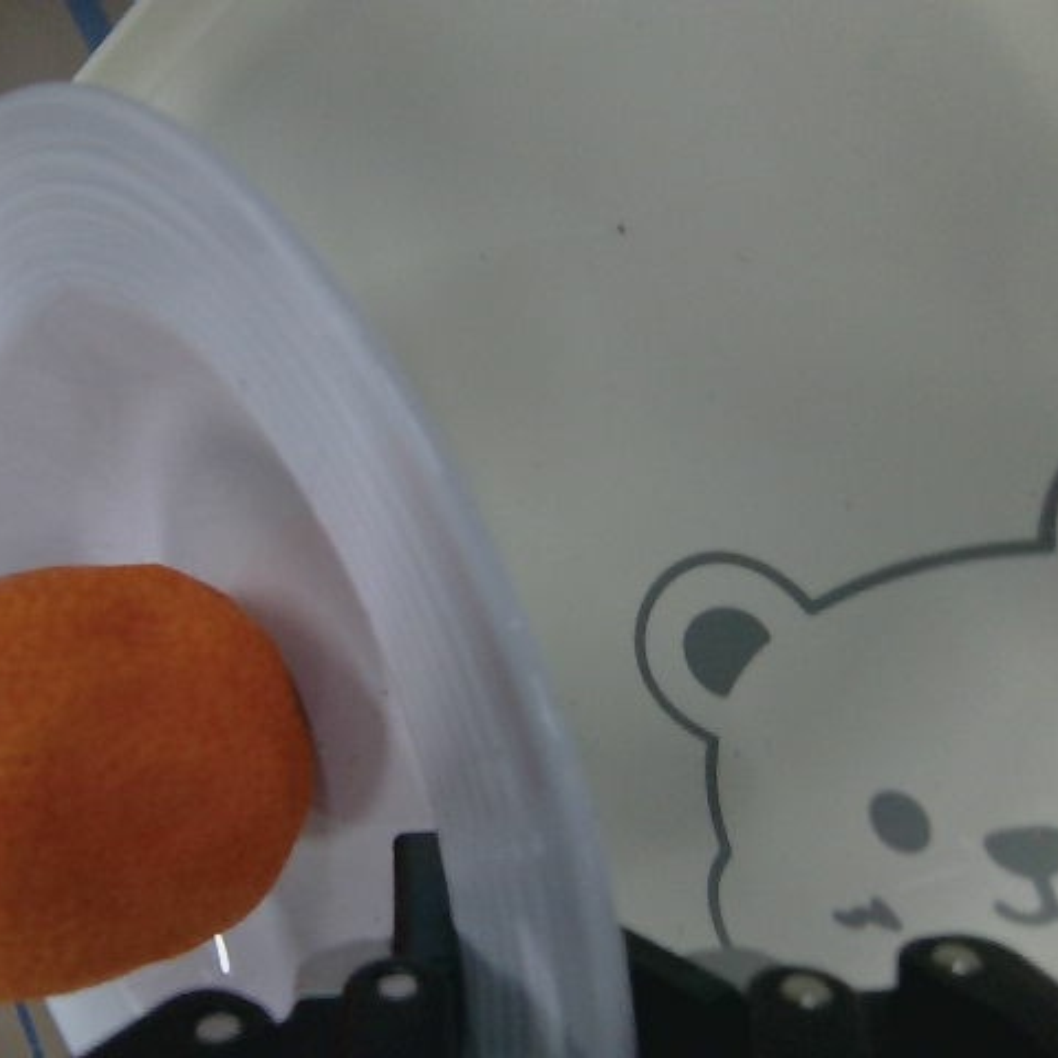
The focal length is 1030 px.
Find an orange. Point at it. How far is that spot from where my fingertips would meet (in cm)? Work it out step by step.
Where the fingertips would meet: pixel (467, 898), depth ≈ 16.0 cm
Orange: pixel (87, 748), depth ≈ 18.3 cm
Forward = object depth - fingertip depth = 18.3 - 16.0 = 2.3 cm
Right of the fingertips ≈ -6.6 cm
Down from the fingertips ≈ -1.8 cm
Straight-line distance = sqrt(forward^2 + right^2 + down^2) = sqrt(2.3^2 + (-6.6)^2 + (-1.8)^2) = 7.2 cm
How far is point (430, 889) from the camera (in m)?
0.133
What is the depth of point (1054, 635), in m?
0.147
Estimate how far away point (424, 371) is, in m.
0.209
